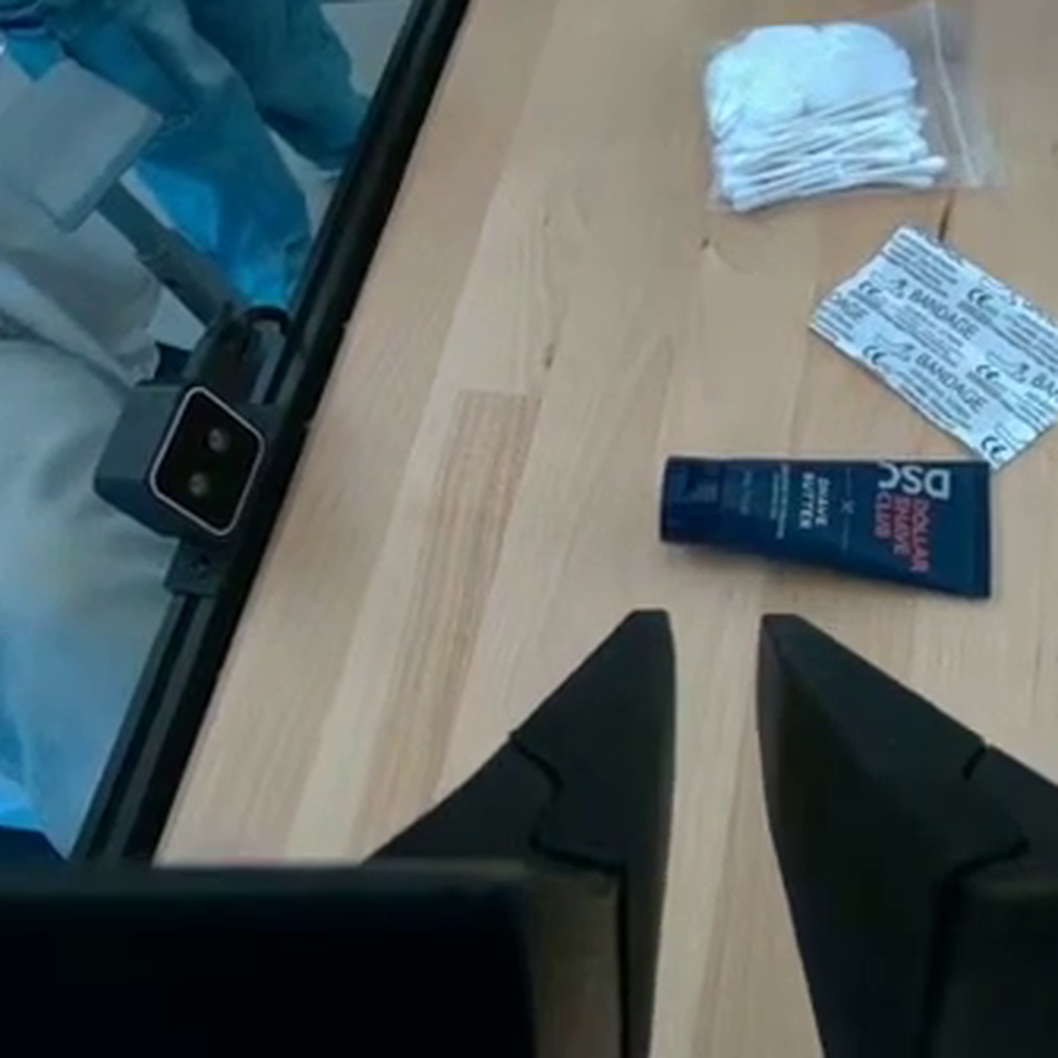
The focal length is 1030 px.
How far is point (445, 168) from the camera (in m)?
0.450
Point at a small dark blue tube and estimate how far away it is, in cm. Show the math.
Position in the image: (880, 521)
Opposite edges: (661, 512), (991, 531)
Apparent size = √((991 − 661)² + (531 − 512)²) = 331 px
True size ≈ 10.3 cm
Depth = focal length × true size / apparent size = 1030 × 10.3 / 331 = 32.1 cm
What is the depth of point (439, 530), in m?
0.369
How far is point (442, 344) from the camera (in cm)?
40.6
